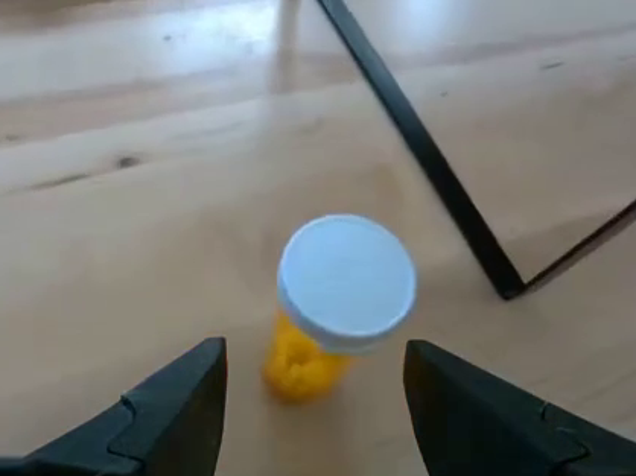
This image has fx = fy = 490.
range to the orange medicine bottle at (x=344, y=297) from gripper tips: 1.1 inches
